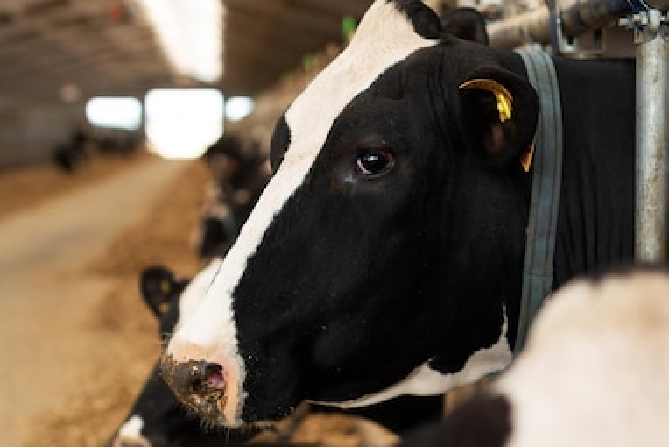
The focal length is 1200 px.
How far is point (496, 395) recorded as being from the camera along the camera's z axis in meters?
1.06

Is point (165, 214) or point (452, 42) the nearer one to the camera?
point (452, 42)

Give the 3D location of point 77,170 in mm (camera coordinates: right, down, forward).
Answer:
(-6522, -1341, 30687)

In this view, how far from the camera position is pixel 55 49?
29067 mm

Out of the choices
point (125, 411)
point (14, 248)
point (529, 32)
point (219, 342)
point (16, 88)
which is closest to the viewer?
point (219, 342)

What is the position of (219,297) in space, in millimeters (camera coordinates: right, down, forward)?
(-191, 123, 2016)

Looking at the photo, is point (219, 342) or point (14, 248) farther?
point (14, 248)

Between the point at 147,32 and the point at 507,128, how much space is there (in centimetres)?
3102

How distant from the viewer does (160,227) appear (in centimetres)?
1267

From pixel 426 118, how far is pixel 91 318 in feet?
21.2

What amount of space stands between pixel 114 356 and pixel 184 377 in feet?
15.5

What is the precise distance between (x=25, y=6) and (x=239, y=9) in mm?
3733

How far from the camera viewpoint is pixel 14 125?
29425 mm

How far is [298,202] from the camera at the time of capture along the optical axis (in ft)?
6.65

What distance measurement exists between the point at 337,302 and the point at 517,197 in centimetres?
38

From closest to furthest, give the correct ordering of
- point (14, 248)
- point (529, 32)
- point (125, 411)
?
point (529, 32), point (125, 411), point (14, 248)

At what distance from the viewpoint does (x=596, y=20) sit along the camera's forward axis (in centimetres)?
237

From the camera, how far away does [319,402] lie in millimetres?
2172

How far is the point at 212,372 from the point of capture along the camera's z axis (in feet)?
6.49

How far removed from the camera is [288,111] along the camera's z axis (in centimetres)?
224

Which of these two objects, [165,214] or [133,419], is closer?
[133,419]

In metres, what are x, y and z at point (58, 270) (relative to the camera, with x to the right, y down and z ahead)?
(-2.61, 0.45, 11.47)

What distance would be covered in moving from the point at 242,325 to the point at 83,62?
3330cm
